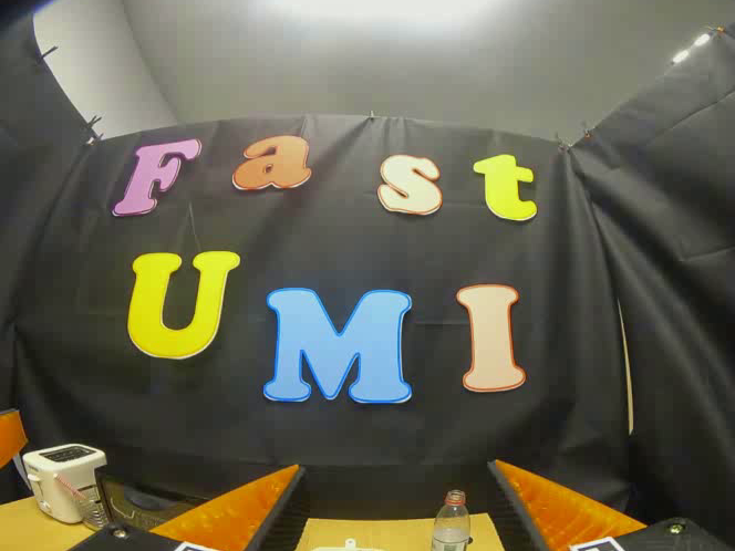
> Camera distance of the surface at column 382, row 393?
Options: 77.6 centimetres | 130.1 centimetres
77.6 centimetres
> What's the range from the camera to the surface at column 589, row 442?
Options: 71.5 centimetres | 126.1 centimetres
71.5 centimetres
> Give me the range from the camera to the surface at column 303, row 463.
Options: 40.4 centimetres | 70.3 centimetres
70.3 centimetres
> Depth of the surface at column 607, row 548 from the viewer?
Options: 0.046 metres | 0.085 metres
0.046 metres
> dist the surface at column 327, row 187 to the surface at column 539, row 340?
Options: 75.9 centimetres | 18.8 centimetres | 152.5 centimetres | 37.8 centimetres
75.9 centimetres
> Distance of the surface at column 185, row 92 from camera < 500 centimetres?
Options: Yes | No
Yes
